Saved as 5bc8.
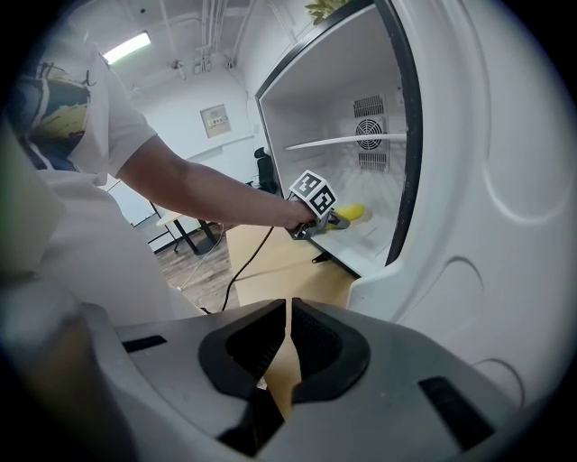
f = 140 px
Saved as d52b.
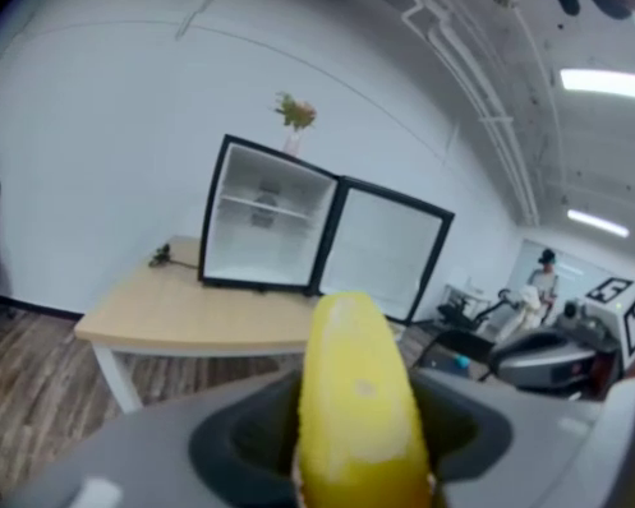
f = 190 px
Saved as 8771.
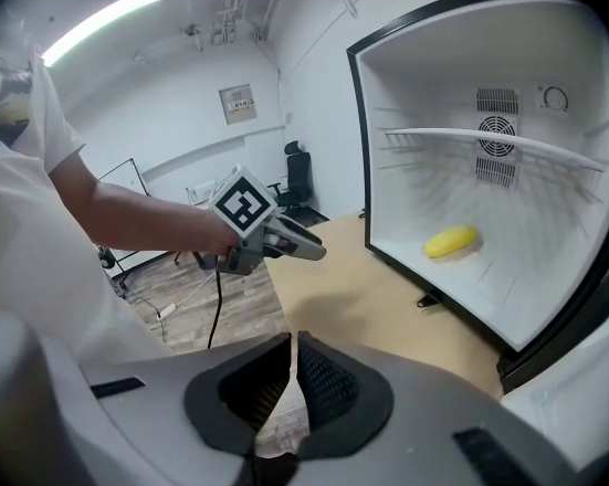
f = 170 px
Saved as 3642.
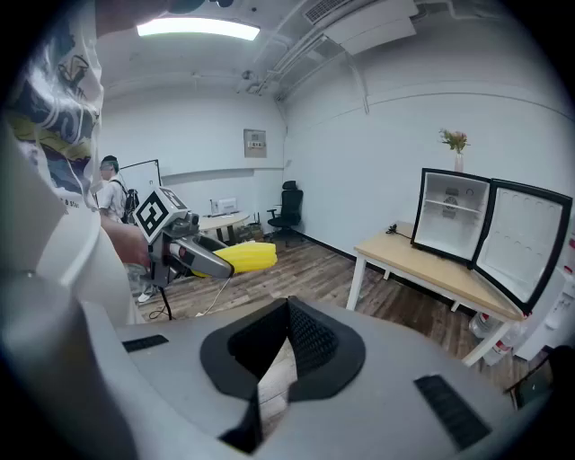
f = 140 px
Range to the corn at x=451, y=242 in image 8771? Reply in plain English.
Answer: Looks like 0.280 m.
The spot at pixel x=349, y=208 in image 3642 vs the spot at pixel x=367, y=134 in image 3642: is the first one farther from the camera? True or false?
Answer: True
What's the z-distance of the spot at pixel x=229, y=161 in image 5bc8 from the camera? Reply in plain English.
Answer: 2.350 m or so.
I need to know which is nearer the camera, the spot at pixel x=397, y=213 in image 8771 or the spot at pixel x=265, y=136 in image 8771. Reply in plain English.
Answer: The spot at pixel x=397, y=213 in image 8771.
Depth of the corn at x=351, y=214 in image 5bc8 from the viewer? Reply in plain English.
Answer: It's about 0.395 m away.
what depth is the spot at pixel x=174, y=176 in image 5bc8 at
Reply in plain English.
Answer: Roughly 0.175 m.
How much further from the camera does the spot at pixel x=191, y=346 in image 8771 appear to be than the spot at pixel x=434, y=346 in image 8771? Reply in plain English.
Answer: It's 0.793 m farther away.
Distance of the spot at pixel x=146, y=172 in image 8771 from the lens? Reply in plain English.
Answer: About 1.797 m from the camera.
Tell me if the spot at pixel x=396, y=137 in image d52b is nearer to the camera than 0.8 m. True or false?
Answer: False
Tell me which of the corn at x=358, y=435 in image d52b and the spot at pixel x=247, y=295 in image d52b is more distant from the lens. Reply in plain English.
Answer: That's the spot at pixel x=247, y=295 in image d52b.
